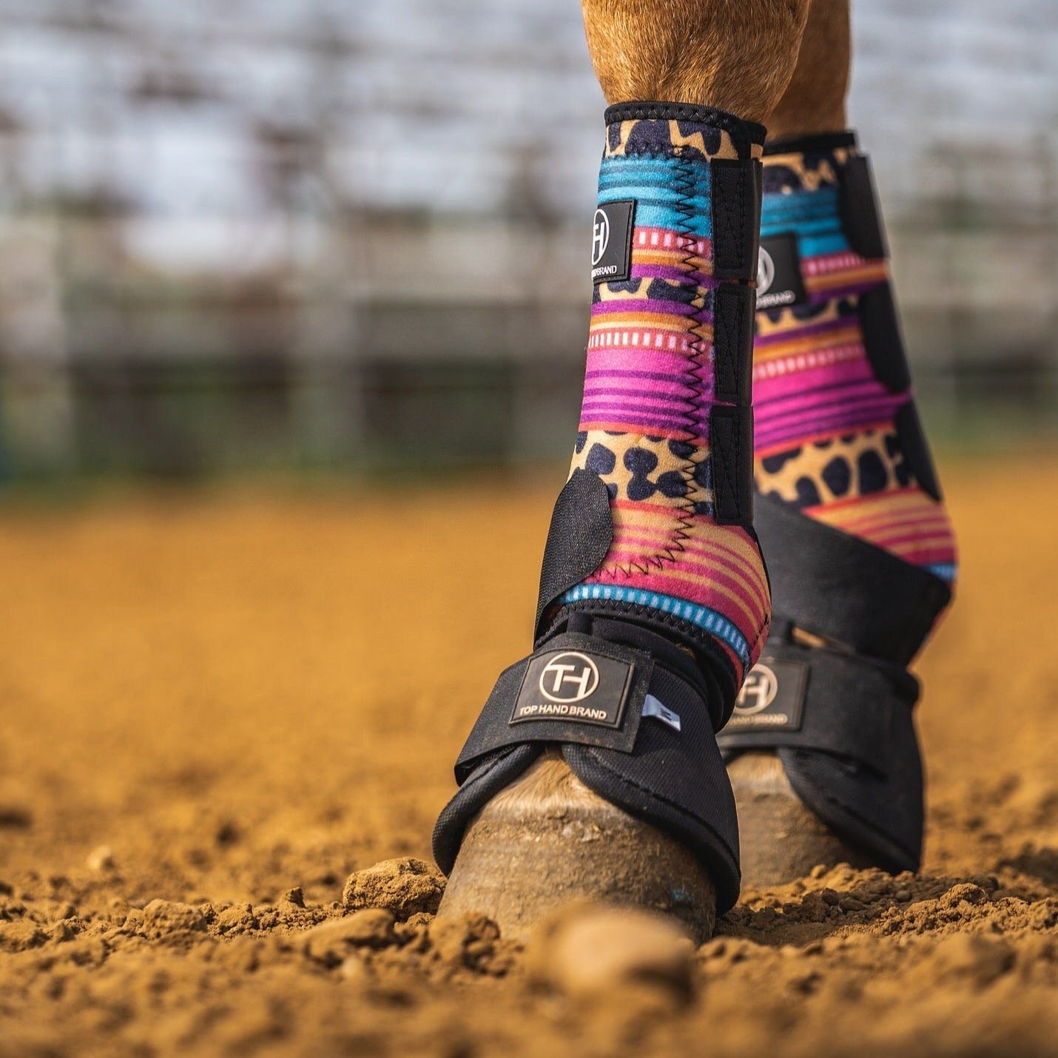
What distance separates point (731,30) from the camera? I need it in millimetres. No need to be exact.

1032 millimeters

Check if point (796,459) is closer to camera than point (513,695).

no

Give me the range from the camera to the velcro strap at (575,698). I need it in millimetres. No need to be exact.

983 millimeters

